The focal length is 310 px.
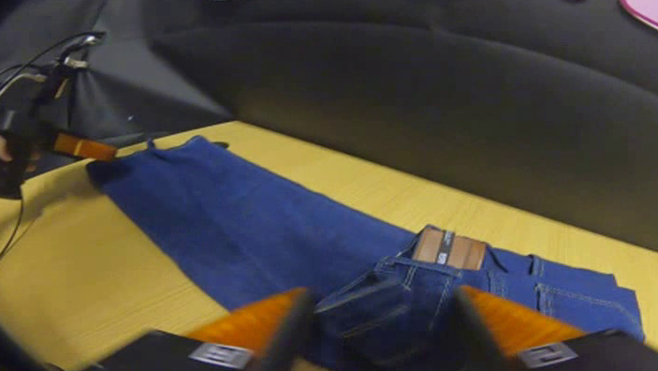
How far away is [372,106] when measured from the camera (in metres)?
0.382

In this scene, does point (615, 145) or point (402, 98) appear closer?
point (615, 145)

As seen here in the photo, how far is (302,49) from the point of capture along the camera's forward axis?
0.388 meters

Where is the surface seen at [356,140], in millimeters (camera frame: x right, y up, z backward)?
(40, 76, -446)

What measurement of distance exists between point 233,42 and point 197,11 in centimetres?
14.0

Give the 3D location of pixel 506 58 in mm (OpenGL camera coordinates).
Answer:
(171, 145, -234)

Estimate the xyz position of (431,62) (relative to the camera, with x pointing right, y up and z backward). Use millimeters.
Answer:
(109, 156, -291)

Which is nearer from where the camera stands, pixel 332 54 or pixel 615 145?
pixel 615 145

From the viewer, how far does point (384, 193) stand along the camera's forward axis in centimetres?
40.3

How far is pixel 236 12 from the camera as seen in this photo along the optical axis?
41.7 cm

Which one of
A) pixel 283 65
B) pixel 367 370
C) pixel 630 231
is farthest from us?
pixel 283 65

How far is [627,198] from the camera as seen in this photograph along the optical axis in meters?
0.219

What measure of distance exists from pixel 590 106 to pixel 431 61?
182 mm

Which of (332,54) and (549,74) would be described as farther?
(332,54)

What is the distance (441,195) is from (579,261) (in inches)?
8.47

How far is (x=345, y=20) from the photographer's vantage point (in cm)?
31.9

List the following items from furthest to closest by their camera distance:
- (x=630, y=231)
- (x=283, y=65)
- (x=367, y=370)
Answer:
(x=283, y=65), (x=630, y=231), (x=367, y=370)

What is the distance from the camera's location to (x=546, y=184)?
29.2 cm

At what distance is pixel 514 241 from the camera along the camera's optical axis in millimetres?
303

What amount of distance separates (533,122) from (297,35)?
336mm

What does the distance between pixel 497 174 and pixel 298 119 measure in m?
0.329

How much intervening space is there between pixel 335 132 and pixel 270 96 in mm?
145

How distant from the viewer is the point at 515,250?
0.949 ft
